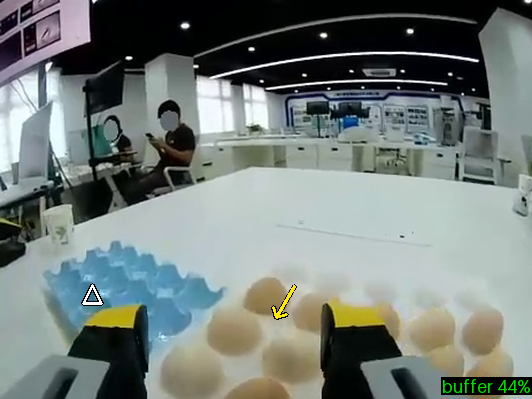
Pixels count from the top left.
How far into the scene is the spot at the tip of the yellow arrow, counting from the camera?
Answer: 0.19 m
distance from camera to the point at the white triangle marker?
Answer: 0.21 m
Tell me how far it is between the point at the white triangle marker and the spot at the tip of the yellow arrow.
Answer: 0.21 m
